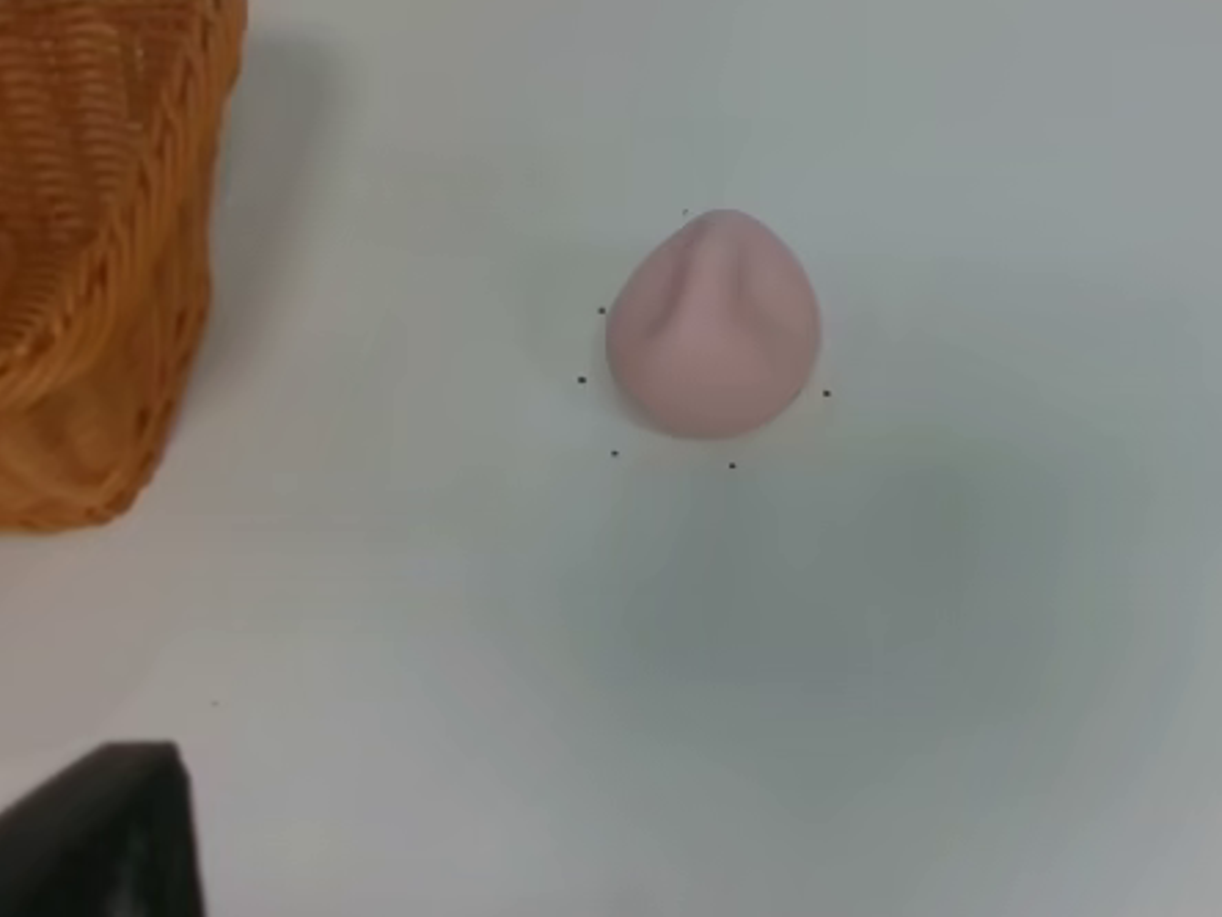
**the peach, width
Answer in inches.**
To fit around the peach, the fingers should spread 2.7 inches.

**Of the peach and the basket, which lies nearer to the camera?**
Weighing the peach against the basket for camera distance, the nearer is the peach.

